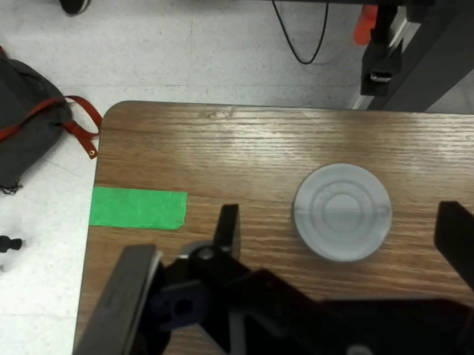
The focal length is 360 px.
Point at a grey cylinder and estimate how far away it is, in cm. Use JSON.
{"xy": [342, 212], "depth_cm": 16.4}
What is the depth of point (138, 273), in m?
0.103
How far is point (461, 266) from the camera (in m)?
0.142
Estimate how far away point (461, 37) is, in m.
0.425
